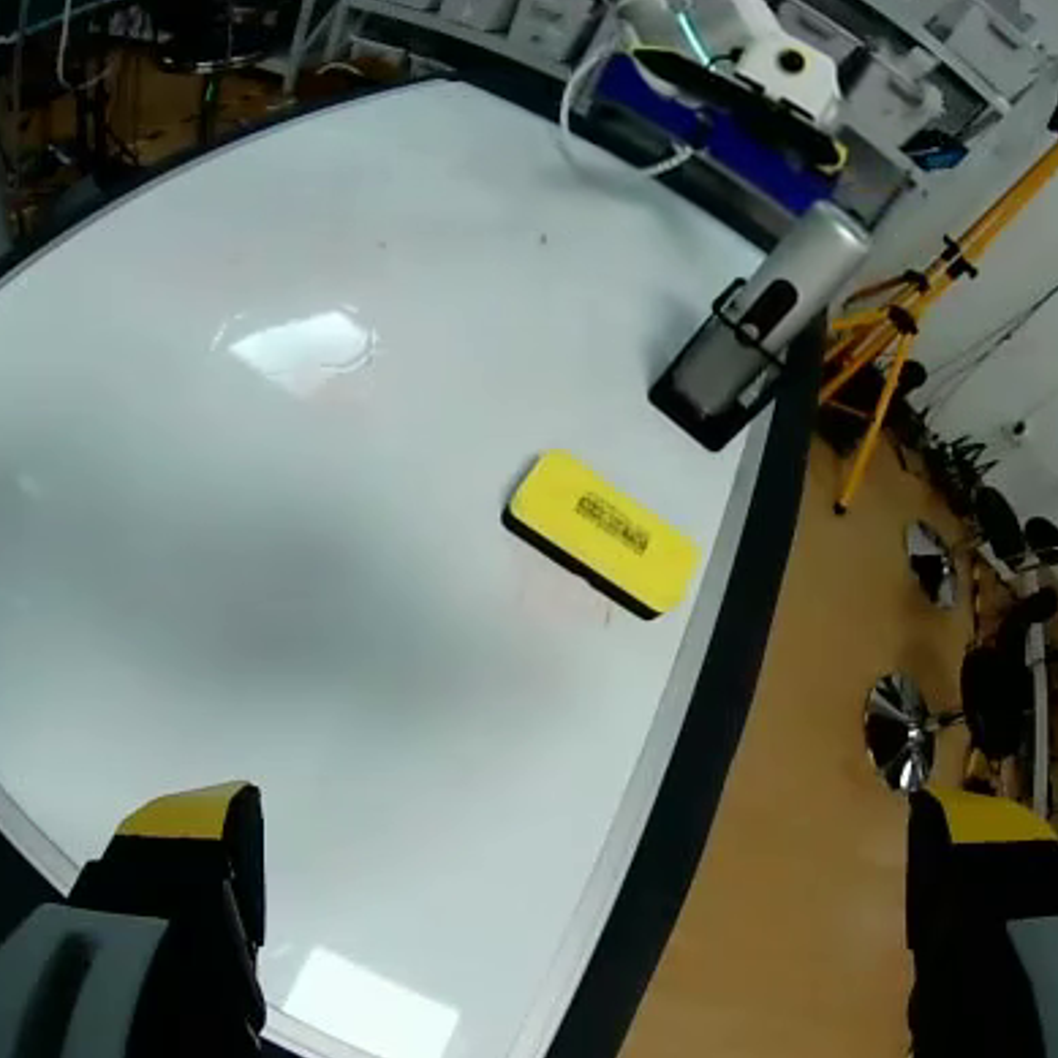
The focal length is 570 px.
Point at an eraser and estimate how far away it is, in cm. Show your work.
Pixel: (605, 534)
Edges: (519, 477), (686, 594)
Size in the image = sqrt((686 - 519)^2 + (594 - 477)^2) = 204 px
True size ≈ 11.5 cm
Depth = focal length * true size / size in the image = 570 * 11.5 / 204 = 32.1 cm
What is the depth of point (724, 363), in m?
0.376
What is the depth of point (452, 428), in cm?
33.6
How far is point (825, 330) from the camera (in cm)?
65.3
